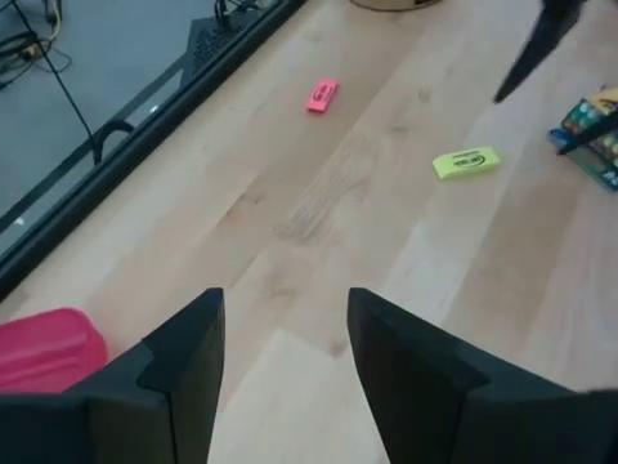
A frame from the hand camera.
Question: what side of the gripper is the yellow eraser at (469, 161) on, horizontally speaking, in this image?
Answer: right

Question: Moving the yellow eraser at (469, 161) toward the pink eraser at (326, 89): is that a move to the left or to the right in this view?
Answer: left

Question: On screen, must the pink eraser at (326, 89) move down or up to reach the yellow eraser at (469, 161)?
Answer: down

Question: Is a 0.45 metres forward movement of the gripper going to undershoot the yellow eraser at (469, 161) with the fingertips?
Answer: no

